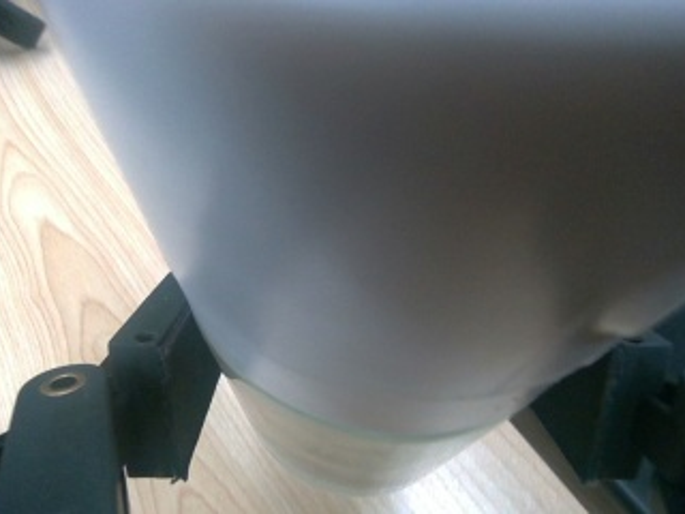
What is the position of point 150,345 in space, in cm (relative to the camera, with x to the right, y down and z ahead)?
(-2.9, 1.4, 7.0)

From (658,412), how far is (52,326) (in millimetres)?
229

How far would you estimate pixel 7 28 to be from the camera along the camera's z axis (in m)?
0.295

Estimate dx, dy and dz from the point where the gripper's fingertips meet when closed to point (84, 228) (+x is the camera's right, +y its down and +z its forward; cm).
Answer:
(-14.1, -2.2, 12.8)

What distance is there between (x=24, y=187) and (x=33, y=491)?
25.9 centimetres

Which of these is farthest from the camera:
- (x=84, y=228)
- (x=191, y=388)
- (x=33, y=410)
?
(x=84, y=228)

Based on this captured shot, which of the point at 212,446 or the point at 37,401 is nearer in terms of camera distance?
the point at 37,401

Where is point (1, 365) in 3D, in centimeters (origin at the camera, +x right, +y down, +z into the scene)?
(-15.1, 4.8, 19.8)

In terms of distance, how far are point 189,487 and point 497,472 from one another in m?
0.122

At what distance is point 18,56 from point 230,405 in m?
0.297

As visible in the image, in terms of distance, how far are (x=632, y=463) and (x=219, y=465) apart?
15.1 cm

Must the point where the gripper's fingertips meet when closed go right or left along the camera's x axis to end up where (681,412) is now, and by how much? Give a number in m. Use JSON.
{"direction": "right", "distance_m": 0.043}

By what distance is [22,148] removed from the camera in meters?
0.268

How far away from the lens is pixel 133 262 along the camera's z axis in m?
0.233

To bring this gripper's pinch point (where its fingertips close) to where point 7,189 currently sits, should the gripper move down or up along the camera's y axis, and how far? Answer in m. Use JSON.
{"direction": "up", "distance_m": 0.044}

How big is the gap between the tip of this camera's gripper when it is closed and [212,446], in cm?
11.7

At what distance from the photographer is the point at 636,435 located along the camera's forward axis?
0.076 metres

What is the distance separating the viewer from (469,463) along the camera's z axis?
7.49 inches

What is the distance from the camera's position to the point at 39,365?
0.655 ft

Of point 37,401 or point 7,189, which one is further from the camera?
point 7,189

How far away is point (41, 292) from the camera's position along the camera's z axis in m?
0.219

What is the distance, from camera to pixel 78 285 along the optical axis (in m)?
0.222

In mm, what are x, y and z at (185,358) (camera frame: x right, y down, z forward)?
(-27, 17, 77)

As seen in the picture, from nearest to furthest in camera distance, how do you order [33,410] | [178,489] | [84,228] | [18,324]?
[33,410], [178,489], [18,324], [84,228]

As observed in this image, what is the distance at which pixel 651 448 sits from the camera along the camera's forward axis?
0.073m

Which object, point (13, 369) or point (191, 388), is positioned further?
point (13, 369)

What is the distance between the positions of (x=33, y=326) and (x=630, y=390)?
23.3 centimetres
